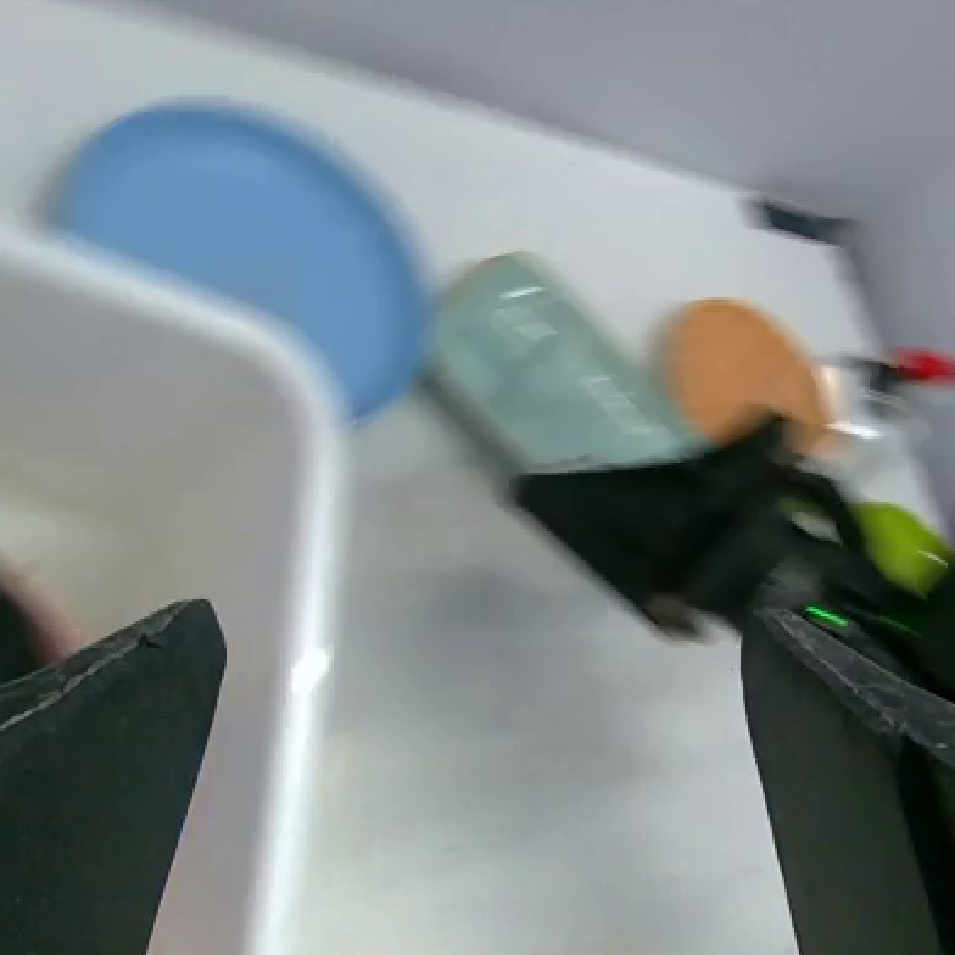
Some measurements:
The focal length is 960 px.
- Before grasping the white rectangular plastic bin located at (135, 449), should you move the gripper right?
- no
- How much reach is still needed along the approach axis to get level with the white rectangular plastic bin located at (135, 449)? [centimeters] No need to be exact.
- 16 centimeters
